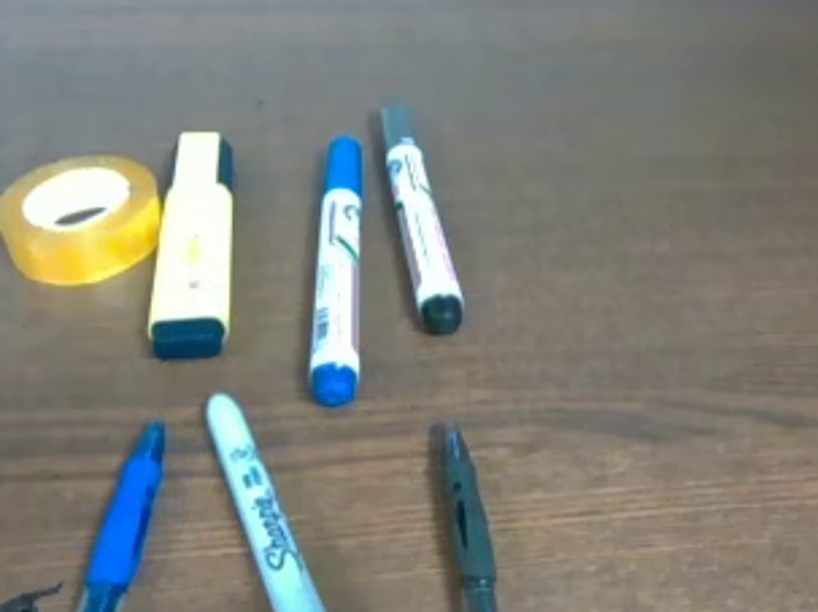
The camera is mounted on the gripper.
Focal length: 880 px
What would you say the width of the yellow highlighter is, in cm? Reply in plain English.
Maybe 2.5 centimetres.
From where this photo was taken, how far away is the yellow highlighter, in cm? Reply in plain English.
The camera is 31.0 centimetres from the yellow highlighter.
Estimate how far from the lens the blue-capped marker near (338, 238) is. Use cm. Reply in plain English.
It's 32.6 centimetres away.
